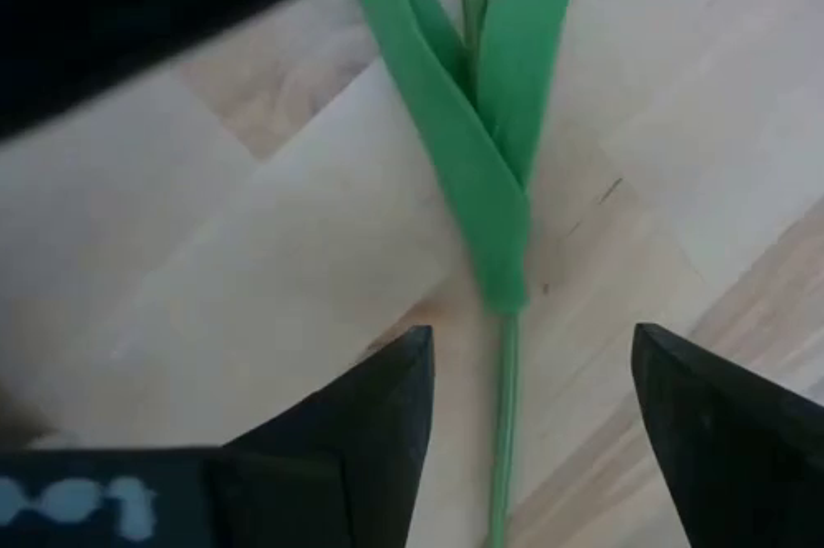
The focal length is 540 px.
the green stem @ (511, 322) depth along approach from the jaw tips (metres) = 0.014
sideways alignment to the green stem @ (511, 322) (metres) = left: 0.005
